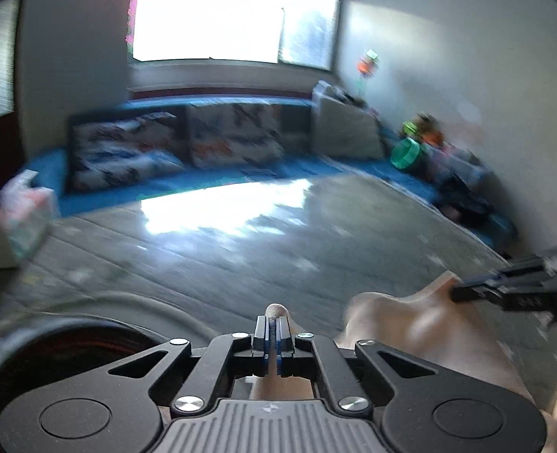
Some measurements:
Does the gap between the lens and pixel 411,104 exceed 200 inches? no
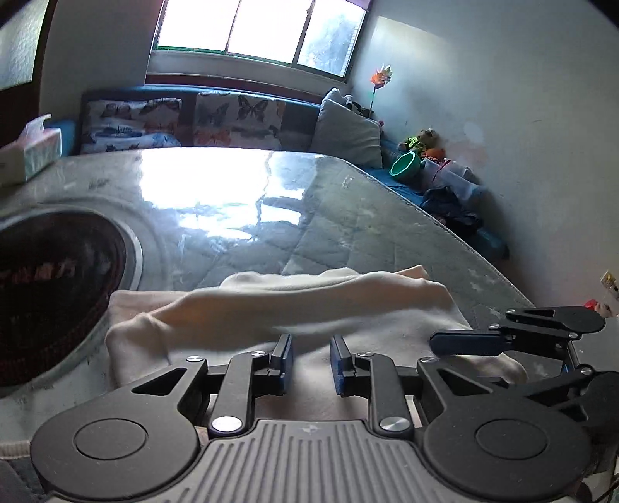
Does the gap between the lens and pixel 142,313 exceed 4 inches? yes
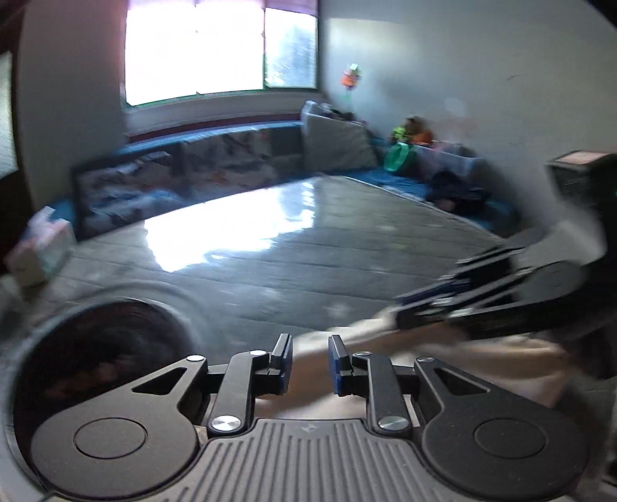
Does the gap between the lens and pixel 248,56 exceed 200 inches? no
